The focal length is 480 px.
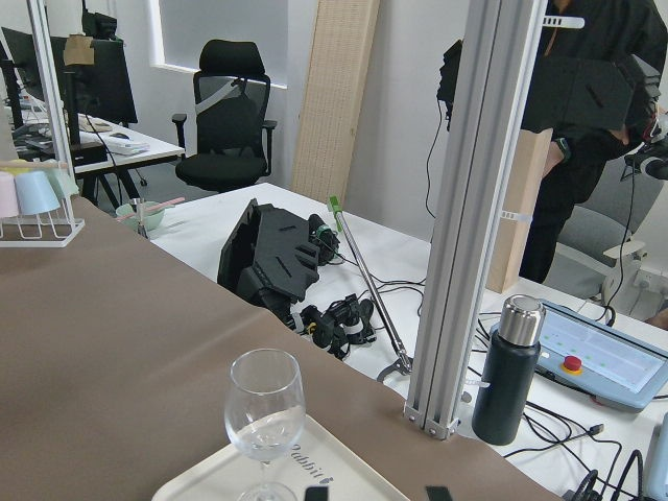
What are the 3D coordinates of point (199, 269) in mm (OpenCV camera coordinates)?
(-338, 52, 1205)

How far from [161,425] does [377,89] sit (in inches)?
97.04

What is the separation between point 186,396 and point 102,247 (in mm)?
542

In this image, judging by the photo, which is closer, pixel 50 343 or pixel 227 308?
pixel 50 343

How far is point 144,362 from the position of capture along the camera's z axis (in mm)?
740

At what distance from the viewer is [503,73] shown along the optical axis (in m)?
0.441

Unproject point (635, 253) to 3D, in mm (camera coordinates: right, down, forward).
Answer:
(1157, 16, 1858)

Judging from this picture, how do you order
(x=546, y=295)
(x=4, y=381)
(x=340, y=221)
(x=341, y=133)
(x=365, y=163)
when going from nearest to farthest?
(x=4, y=381) < (x=546, y=295) < (x=340, y=221) < (x=341, y=133) < (x=365, y=163)

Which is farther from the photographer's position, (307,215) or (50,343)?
(307,215)

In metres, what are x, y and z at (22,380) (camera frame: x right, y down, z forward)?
(-0.449, 0.189, 0.690)

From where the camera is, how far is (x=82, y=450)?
0.589 metres

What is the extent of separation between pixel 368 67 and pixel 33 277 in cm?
225.4

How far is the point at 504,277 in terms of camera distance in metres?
1.163

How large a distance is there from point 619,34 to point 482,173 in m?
1.006

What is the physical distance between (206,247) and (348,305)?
58.6 cm

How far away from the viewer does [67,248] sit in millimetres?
1066

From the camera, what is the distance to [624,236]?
1939 millimetres

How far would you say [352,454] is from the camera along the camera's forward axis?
591mm

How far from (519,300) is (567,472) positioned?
273mm

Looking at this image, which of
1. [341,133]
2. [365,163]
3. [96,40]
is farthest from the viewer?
[365,163]

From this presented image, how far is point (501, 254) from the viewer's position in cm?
114.8

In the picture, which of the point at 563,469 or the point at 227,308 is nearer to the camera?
the point at 563,469

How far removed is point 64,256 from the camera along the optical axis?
3.380 ft
